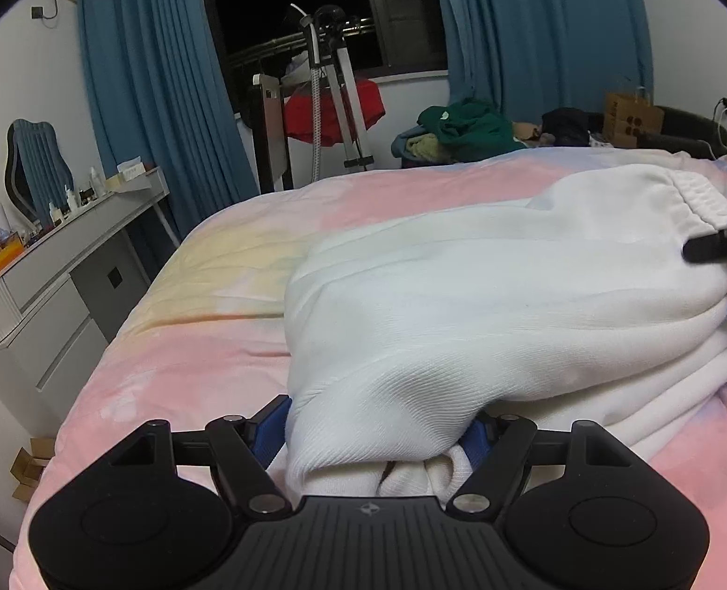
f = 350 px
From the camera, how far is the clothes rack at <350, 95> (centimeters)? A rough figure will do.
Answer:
Approximately 101 centimeters
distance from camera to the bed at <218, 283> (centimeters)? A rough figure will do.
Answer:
Approximately 39 centimeters
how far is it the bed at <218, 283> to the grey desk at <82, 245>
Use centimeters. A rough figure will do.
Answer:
Approximately 101 centimeters
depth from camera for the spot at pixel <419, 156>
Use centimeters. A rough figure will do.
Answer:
Approximately 139 centimeters
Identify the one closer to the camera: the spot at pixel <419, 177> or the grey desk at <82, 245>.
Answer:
The spot at pixel <419, 177>
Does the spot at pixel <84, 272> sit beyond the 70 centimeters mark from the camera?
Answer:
Yep
